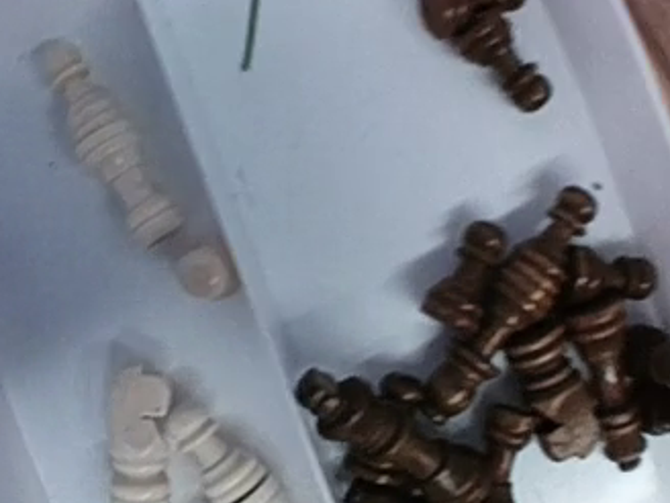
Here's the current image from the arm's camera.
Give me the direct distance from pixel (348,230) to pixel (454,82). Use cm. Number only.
4.8
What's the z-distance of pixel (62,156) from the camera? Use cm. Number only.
17.6
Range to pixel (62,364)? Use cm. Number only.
17.7
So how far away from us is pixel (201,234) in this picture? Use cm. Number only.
17.8
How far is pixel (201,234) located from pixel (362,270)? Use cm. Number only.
4.3
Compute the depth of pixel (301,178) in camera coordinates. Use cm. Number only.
17.7
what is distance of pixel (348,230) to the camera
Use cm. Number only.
17.8
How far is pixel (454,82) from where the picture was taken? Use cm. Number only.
17.8
